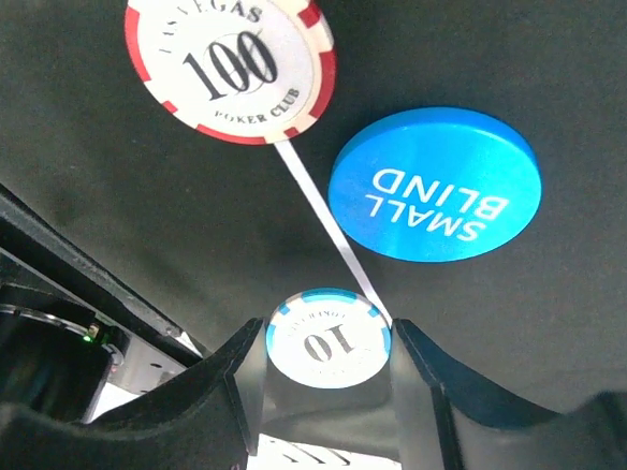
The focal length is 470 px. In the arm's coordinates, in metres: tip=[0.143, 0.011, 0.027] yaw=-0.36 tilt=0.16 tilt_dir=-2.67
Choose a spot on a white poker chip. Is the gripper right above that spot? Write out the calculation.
White poker chip: pixel (327, 340)
Where the gripper would land: (329, 321)
Offset right in the picture ≈ 0.000 m
Offset up in the picture ≈ 0.001 m
Picture right, in the arm's axes = (cos(yaw), sin(yaw)) = (cos(-0.36), sin(-0.36)) = (0.936, -0.352)
Picture up, in the arm's axes = (-sin(yaw), cos(yaw)) = (0.352, 0.936)
Move = offset right × picture right + offset up × picture up = 0.000 × (0.936, -0.352) + 0.001 × (0.352, 0.936) = (0.000, 0.001) m
New position = tip + move = (0.143, 0.011) + (0.000, 0.001) = (0.143, 0.012) m
Distance to move = √(0.000² + 0.001²) = 0.001 m
Lined up (within 0.02 m)? 0.001 < 0.02, so yes
